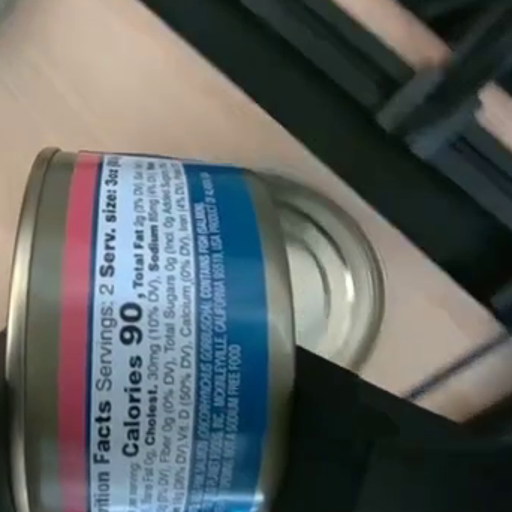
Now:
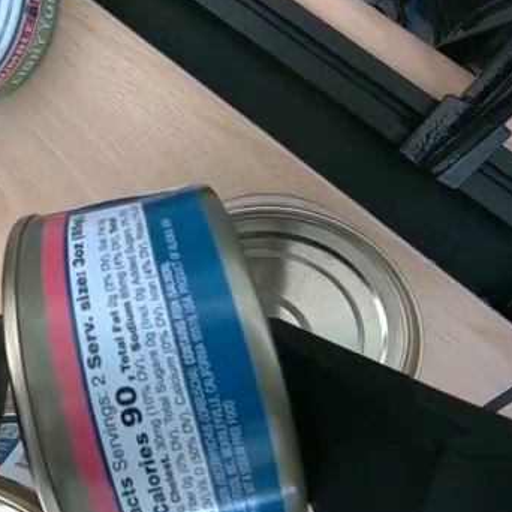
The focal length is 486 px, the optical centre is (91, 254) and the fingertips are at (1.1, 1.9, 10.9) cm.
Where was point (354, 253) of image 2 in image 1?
[332, 226]
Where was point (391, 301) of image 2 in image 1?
[361, 274]
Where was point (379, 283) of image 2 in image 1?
[352, 255]
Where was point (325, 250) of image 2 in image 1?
[306, 223]
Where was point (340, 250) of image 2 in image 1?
[320, 223]
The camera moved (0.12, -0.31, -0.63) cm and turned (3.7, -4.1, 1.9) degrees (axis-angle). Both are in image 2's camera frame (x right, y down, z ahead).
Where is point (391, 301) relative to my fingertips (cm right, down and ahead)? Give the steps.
Match in image 1: (361, 274)
Lens distortion: small, but the parallax is too slight for a reliable depth
Estimated depth ≈ 13.5 cm
Right of the camera = (x − centre x) × depth / focal length = (391 − 91) × 13.5 / 486 = 8.3 cm
Down from the camera = (y − centre y) × depth / focal length = (301 − 254) × 13.5 / 486 = 1.3 cm
Offset = (right, down, depth) − fingertips = (8.3, 1.3, 13.5) − (1.1, 1.9, 10.9) = (7.2, -0.6, 2.6) cm
Between the fingers? no
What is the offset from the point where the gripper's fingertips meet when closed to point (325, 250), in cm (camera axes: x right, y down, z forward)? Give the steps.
Match in image 1: (306, 223)
Lens distortion: too large to triangulate
Estimated depth ≈ 14.0 cm
Right of the camera = (x − centre x) × depth / focal length = (325 − 91) × 14.0 / 486 = 6.7 cm
Down from the camera = (y − centre y) × depth / focal length = (250 − 254) × 14.0 / 486 = -0.1 cm
Offset = (right, down, depth) − fingertips = (6.7, -0.1, 14.0) − (1.1, 1.9, 10.9) = (5.6, -2.0, 3.1) cm
Between the fingers? no
